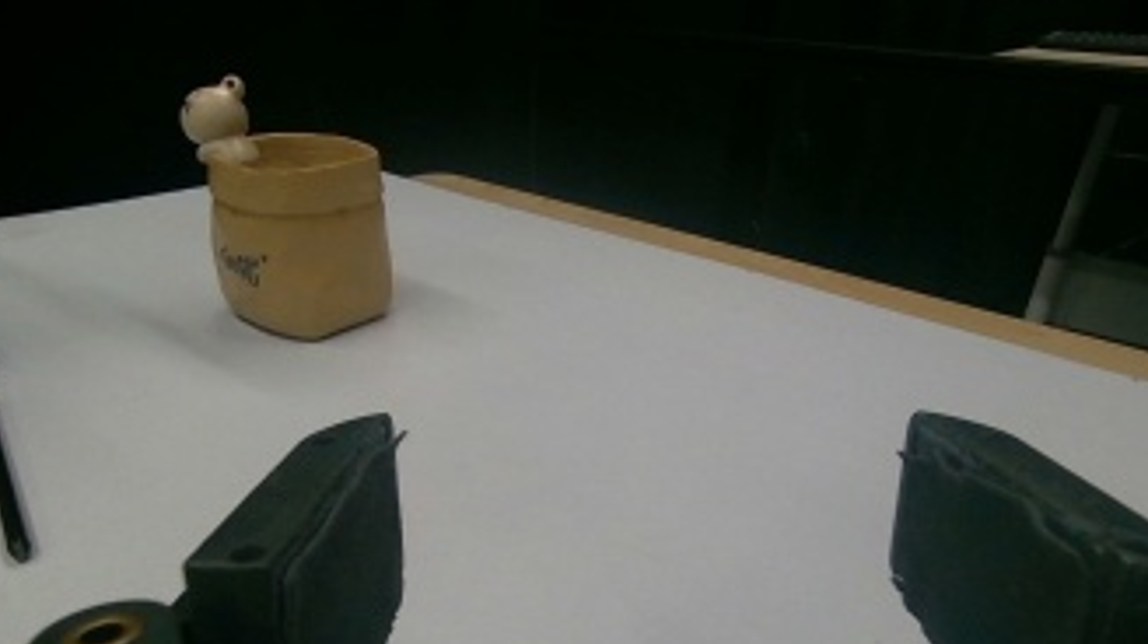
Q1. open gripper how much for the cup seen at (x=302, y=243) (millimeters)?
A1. The cup seen at (x=302, y=243): about 75 mm.

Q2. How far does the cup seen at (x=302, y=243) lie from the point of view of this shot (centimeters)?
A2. 32.5 cm.

